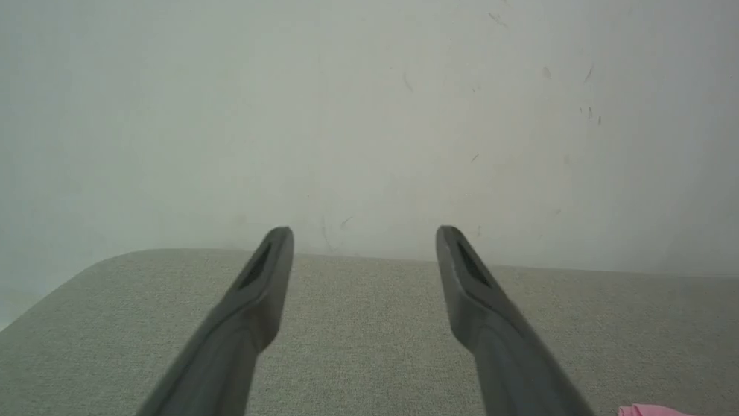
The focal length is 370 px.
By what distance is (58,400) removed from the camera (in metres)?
0.274

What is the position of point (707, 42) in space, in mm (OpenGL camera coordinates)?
(486, 236, -485)

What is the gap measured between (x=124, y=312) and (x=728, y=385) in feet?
1.833

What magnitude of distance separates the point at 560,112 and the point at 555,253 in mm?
244

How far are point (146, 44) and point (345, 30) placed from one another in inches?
11.42

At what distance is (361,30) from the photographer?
501mm

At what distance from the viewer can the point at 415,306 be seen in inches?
15.33

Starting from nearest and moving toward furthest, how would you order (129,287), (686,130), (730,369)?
(730,369)
(129,287)
(686,130)

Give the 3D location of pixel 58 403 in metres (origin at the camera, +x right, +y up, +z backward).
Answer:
(-0.230, -0.145, -0.272)

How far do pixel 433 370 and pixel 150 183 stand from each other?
1.769 ft

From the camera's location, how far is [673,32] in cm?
48.3

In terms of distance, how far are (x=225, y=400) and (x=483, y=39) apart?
1.782ft

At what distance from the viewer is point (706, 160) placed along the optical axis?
55.5cm

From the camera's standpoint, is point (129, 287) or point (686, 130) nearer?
point (129, 287)

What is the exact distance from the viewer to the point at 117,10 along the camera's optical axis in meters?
0.499

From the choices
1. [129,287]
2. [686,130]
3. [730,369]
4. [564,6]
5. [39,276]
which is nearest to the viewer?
[730,369]

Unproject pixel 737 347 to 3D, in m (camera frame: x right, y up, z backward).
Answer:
(0.364, -0.139, -0.347)

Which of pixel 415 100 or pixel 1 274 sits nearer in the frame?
pixel 415 100

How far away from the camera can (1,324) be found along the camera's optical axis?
0.753 meters

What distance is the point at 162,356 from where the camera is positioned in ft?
1.025

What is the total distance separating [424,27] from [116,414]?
52.6cm

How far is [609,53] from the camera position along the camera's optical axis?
49.9 centimetres

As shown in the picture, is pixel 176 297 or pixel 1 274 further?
pixel 1 274
